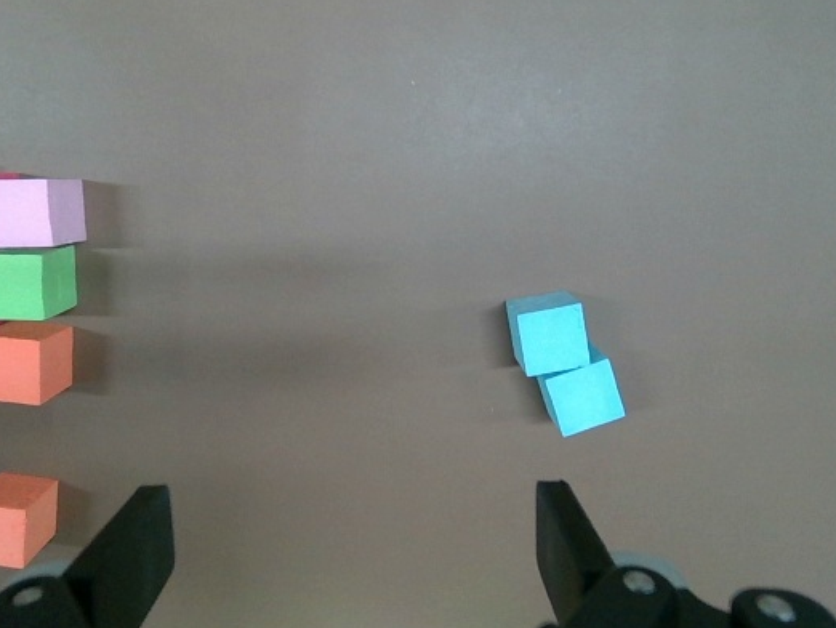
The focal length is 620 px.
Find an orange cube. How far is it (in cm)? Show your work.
Location: (10, 518)
Edges: (7, 566), (11, 473)
Apparent size = √((11 − 7)² + (566 − 473)²) = 93 px
True size ≈ 8.8 cm
Depth = focal length × true size ÷ apparent size = 620 × 8.8 ÷ 93 = 58.7 cm
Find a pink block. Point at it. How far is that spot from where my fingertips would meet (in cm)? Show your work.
Where the fingertips would meet: pixel (355, 491), depth ≈ 16.4 cm
Pink block: pixel (28, 213), depth ≈ 53.0 cm
Ahead = object depth − fingertip depth = 53.0 − 16.4 = 36.6 cm
Right of the fingertips ≈ -30.6 cm
Down from the fingertips ≈ -10.4 cm
Total distance = √(ahead² + right² + down²) = √(36.6² + (-30.6)² + (-10.4)²) = 48.8 cm
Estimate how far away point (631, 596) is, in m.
0.101
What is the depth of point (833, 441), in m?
0.628
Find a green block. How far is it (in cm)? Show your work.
Location: (28, 285)
Edges: (24, 250), (29, 319)
Apparent size = √((29 − 24)² + (319 − 250)²) = 69 px
True size ≈ 6.1 cm
Depth = focal length × true size ÷ apparent size = 620 × 6.1 ÷ 69 = 54.8 cm
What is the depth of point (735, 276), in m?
0.603
